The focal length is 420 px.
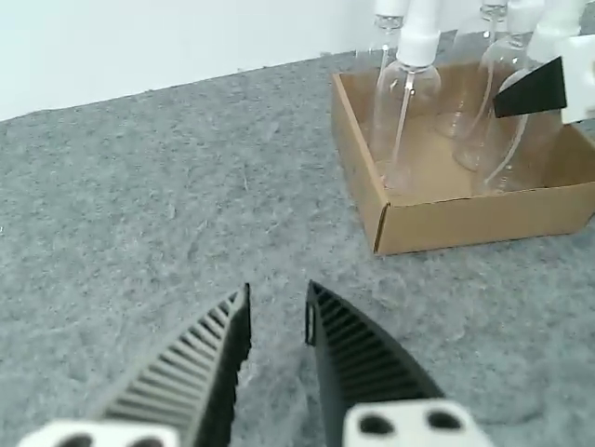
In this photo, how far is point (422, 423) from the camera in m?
0.082

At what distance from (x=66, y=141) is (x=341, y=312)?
0.369 meters

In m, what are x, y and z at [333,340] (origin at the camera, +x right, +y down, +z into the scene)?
(0.010, 0.032, 0.118)

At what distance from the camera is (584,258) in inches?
10.96

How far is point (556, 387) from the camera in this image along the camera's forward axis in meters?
0.227

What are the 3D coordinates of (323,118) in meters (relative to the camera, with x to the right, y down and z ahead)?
(0.026, -0.104, 0.403)

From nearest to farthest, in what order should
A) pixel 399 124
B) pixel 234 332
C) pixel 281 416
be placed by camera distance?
pixel 234 332, pixel 281 416, pixel 399 124

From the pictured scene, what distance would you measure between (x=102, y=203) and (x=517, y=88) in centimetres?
31.2

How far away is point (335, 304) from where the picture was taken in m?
0.136

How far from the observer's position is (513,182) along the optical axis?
1.050ft

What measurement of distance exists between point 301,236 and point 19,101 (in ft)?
1.138

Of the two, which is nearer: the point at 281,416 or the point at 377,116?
the point at 281,416

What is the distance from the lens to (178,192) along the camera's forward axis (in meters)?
0.346

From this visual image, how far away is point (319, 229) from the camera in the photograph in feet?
1.023

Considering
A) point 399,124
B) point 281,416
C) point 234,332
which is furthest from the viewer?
point 399,124

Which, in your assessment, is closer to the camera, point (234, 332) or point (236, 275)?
point (234, 332)

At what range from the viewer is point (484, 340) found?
0.248m

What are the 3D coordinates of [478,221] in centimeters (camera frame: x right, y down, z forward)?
(11.8, -0.4, 27.4)

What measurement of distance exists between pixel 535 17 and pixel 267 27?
0.284 meters

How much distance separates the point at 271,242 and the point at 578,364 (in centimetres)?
20.1

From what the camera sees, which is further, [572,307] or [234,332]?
[572,307]

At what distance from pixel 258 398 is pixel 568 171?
0.262 meters

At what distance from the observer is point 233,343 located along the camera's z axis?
0.352 ft
